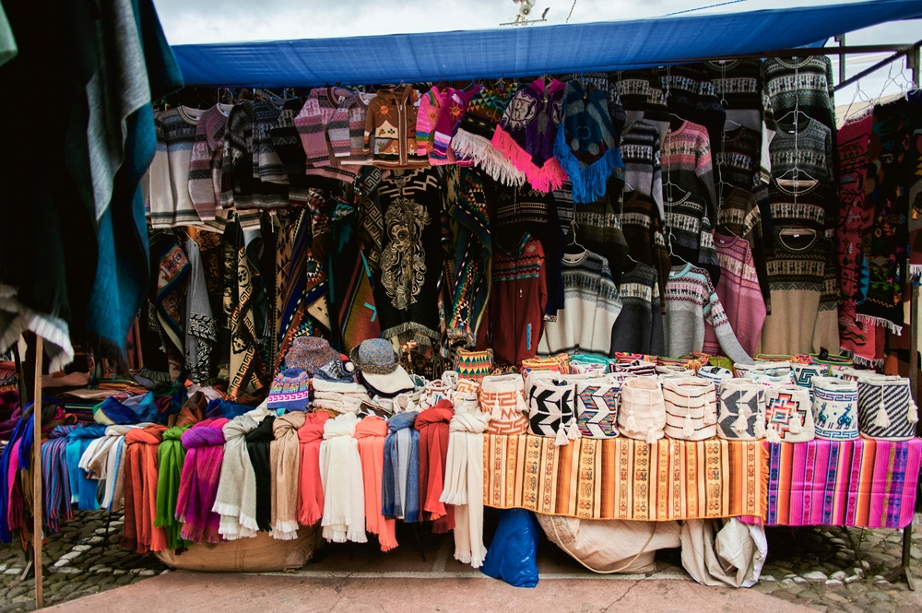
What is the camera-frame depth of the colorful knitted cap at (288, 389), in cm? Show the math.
Opposite edges: (288, 368), (288, 411)
Actual span across the view ~ 23.3 cm
Apparent span = 411 - 368 = 43 px
Focal length ~ 600 px
Distance from the camera = focal length * actual span / apparent span = 600 * 23.3 / 43 = 325.1 cm
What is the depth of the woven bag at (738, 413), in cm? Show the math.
Opposite edges: (741, 378), (741, 440)
Actual span across the view ~ 29.6 cm
Apparent span = 440 - 378 = 62 px
Distance from the camera = focal length * actual span / apparent span = 600 * 29.6 / 62 = 286.5 cm
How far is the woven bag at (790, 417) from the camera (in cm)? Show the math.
Opposite edges: (790, 385), (790, 442)
Actual span across the view ~ 27.3 cm
Apparent span = 442 - 385 = 57 px
Distance from the camera = focal length * actual span / apparent span = 600 * 27.3 / 57 = 287.4 cm
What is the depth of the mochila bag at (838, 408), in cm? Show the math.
Opposite edges: (835, 377), (835, 439)
Actual span across the view ~ 29.6 cm
Apparent span = 439 - 377 = 62 px
Distance from the camera = focal length * actual span / apparent span = 600 * 29.6 / 62 = 286.5 cm
